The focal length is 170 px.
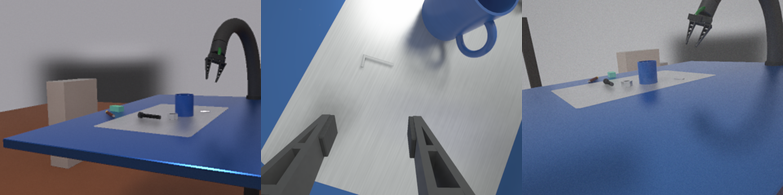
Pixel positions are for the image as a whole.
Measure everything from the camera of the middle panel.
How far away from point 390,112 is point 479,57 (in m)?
0.179

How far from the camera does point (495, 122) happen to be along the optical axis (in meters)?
0.302

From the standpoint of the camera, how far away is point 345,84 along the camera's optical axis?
21.9 centimetres

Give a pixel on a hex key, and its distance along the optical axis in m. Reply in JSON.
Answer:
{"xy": [375, 60], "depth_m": 0.228}

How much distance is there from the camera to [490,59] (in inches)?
11.70

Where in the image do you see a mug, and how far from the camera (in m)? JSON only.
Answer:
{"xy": [464, 20], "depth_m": 0.203}

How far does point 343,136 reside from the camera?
0.717ft

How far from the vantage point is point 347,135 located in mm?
220

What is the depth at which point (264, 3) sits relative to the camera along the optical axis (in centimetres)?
19.2

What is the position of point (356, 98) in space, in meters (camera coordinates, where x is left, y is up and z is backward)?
(0.044, -0.001, -0.224)

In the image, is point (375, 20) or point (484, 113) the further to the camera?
point (484, 113)

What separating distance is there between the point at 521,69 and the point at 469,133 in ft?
0.538

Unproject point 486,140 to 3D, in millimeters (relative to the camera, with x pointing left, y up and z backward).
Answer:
(-161, -72, -295)

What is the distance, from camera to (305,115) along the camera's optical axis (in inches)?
8.06

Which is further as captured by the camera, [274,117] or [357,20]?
[357,20]

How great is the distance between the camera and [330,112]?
8.41 inches

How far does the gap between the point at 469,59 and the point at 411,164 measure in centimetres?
19.0

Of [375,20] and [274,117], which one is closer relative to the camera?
[274,117]

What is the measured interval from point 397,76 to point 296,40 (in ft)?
0.429
